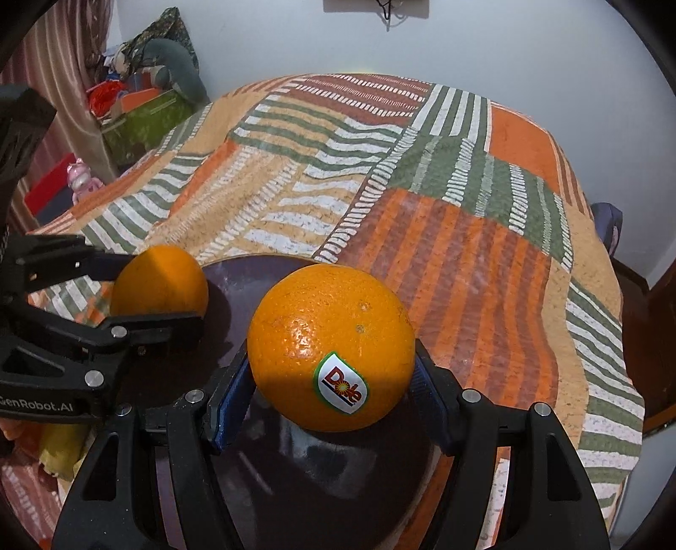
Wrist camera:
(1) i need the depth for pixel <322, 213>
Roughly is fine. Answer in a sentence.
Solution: Pixel <322, 213> is at a depth of 207 mm.
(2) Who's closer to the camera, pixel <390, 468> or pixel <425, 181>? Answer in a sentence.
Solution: Of pixel <390, 468> and pixel <425, 181>, the lower depth value goes to pixel <390, 468>.
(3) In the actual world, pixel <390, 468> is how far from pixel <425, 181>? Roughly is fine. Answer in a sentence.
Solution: From pixel <390, 468> to pixel <425, 181> it is 217 mm.
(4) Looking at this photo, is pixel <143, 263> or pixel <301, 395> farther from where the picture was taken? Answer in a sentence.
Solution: Between pixel <143, 263> and pixel <301, 395>, the object deeper in the scene is pixel <143, 263>.
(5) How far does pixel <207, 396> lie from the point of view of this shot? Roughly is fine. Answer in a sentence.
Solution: Pixel <207, 396> appears at a camera distance of 72 mm.
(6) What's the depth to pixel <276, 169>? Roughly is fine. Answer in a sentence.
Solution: The depth of pixel <276, 169> is 254 mm.
